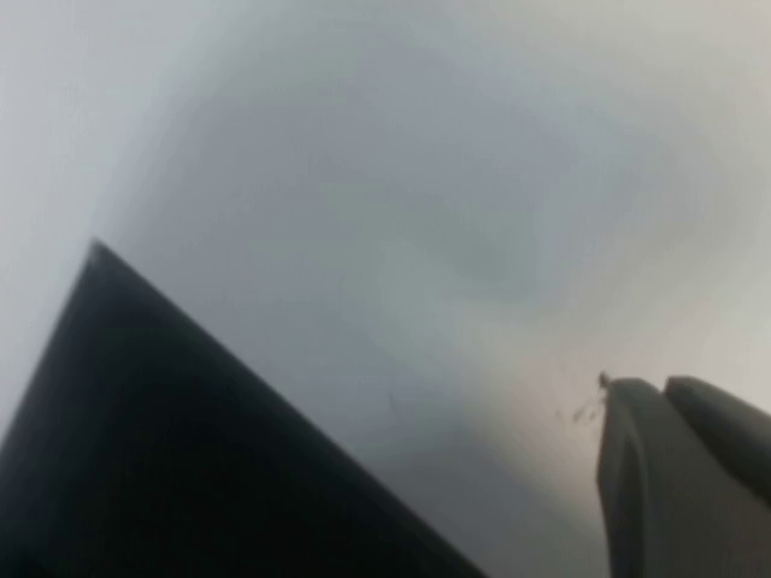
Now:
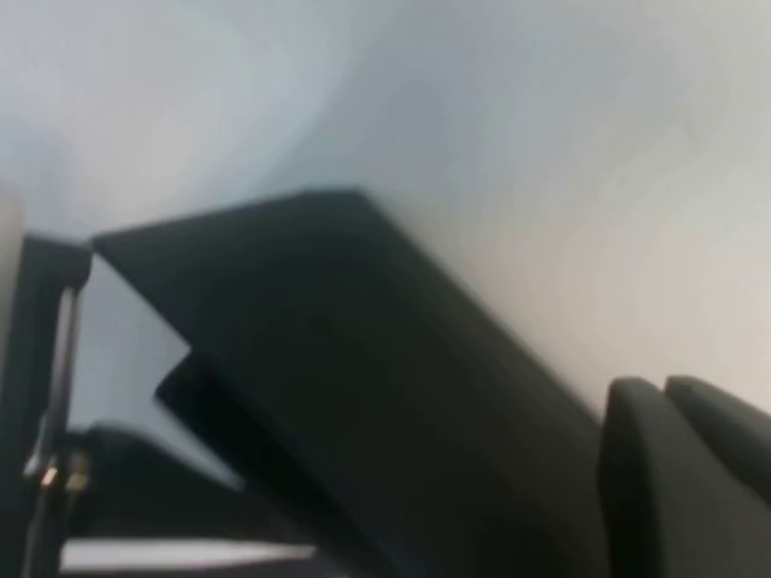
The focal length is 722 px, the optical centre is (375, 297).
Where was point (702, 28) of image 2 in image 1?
[399, 282]
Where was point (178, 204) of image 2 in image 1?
out of view
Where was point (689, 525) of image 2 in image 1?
on the gripper
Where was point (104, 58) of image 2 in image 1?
out of view
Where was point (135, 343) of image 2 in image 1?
out of view
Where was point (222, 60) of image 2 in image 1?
out of view
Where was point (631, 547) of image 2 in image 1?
on the gripper
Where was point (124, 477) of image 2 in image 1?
out of view
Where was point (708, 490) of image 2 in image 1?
on the gripper
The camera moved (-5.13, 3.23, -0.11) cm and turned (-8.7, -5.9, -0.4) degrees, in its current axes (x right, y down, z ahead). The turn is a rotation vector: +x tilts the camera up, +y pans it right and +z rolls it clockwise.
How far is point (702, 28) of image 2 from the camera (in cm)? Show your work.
Match in image 1: (399, 282)
Lens distortion: small
With the camera's turn undone = (399, 282) rotated by (8.7, 5.9, 0.4) degrees = (476, 171)
Parallax in x = 476 - 702 = -226 px
Pixels from centre = 476 - 375 = 101 px
Depth = (focal length * move right - pixels from centre * move ahead) / parallax = (722 * (-5.13) - 101 * (-0.11)) / (-226) = (-3703.86 - (-11.11)) / (-226) = -3692.75 / (-226) = 16.3 cm
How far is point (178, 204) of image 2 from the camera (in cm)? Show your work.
Match in image 1: out of view, so can't triangulate
Depth ≈ 20.6 cm
